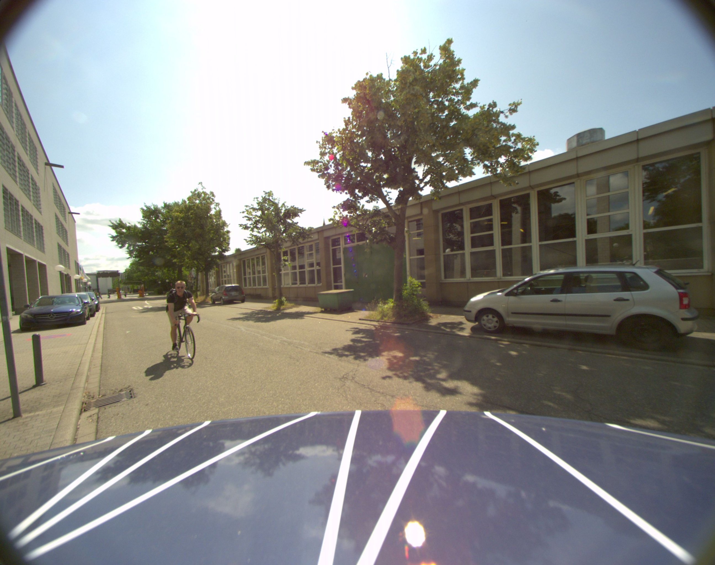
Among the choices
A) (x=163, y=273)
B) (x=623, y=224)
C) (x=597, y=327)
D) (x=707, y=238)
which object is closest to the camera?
(x=597, y=327)

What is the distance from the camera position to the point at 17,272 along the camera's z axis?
19.5 meters

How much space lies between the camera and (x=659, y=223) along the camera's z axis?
15.2 meters

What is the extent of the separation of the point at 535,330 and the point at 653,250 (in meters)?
4.86

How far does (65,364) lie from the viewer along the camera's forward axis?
19.1 feet

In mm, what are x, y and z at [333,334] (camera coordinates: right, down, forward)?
(-783, 1508, 7674)

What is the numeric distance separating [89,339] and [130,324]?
3666 mm

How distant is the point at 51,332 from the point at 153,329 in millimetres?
4841

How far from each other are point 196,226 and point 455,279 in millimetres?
23293

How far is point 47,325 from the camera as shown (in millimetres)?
10528

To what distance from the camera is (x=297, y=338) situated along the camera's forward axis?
7303mm

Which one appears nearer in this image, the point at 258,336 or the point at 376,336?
the point at 376,336

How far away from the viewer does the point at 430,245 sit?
10895mm

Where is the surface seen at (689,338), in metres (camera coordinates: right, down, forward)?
(6.37, 1.03, 4.84)

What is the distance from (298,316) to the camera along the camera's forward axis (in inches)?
464

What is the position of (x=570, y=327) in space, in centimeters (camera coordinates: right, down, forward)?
(410, 82, 487)

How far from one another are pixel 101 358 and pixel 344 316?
748 cm

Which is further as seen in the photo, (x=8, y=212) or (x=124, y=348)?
(x=8, y=212)

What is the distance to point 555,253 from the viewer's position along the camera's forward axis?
27.3ft

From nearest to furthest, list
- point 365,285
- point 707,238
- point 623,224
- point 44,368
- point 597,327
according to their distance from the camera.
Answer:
point 597,327 < point 44,368 < point 707,238 < point 365,285 < point 623,224

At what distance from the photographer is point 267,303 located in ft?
63.1

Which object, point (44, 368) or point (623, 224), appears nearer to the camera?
point (44, 368)

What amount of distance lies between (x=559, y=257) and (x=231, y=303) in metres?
22.2
